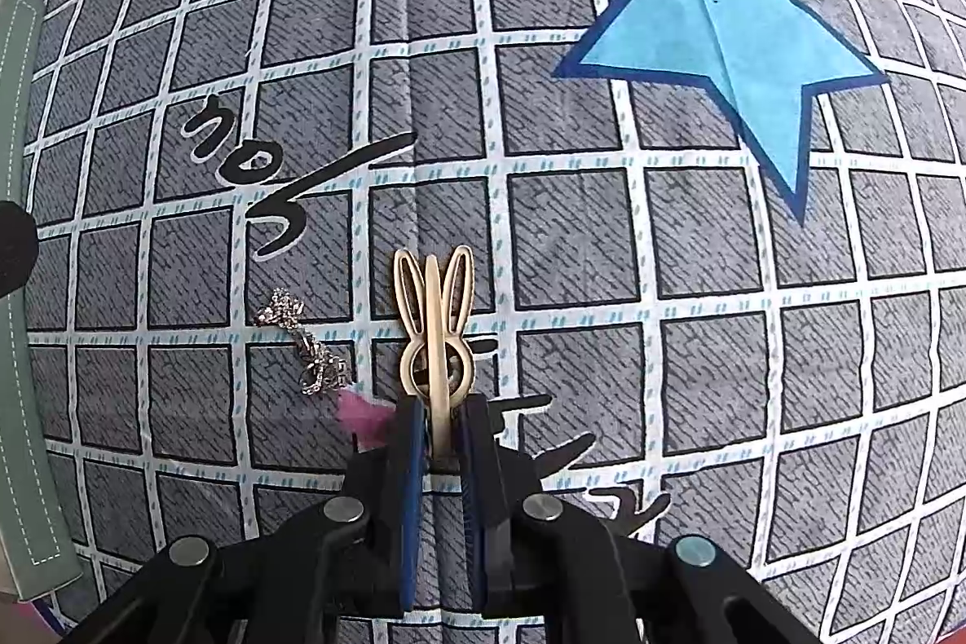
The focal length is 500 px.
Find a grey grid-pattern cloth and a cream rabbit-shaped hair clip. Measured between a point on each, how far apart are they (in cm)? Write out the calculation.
Grey grid-pattern cloth: at (827, 390), depth ≈ 10.7 cm
Cream rabbit-shaped hair clip: at (434, 308), depth ≈ 12.6 cm
Gap in the image plane ≈ 11.3 cm
Depth gap = 12.6 - 10.7 = 1.9 cm
Total distance = sqrt(gap in the image plane^2 + depth gap^2) = sqrt(11.3^2 + 1.9^2) = 11.5 cm
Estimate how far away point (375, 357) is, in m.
0.128
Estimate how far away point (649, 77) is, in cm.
12.5
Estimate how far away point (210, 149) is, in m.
0.146
